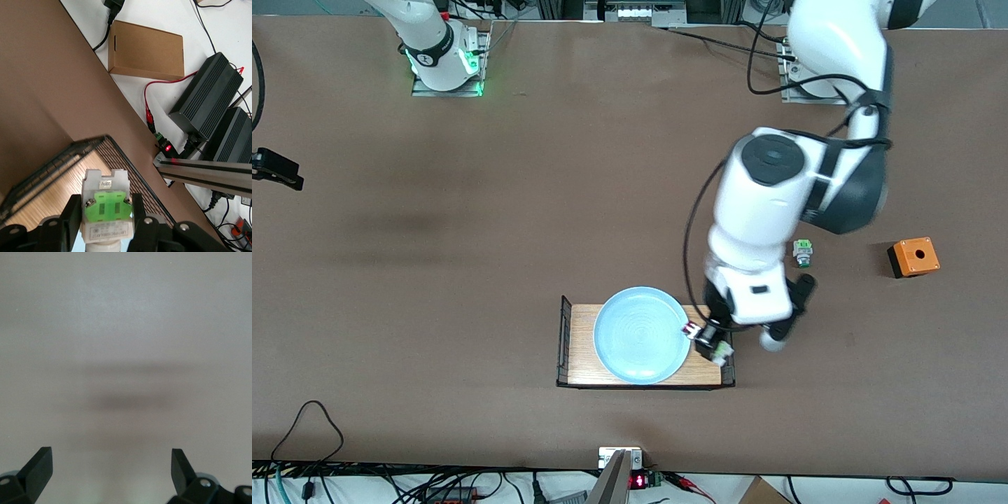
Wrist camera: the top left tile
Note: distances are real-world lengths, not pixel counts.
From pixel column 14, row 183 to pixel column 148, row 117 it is 34.0 centimeters.
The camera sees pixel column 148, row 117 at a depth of 52.5 centimeters.
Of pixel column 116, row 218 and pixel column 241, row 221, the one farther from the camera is pixel column 241, row 221.
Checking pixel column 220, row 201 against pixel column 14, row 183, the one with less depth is pixel column 14, row 183.
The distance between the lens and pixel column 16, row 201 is 26.8 centimeters.
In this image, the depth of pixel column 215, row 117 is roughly 55.8 centimeters.
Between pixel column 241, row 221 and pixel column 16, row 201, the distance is 63.7 centimeters.
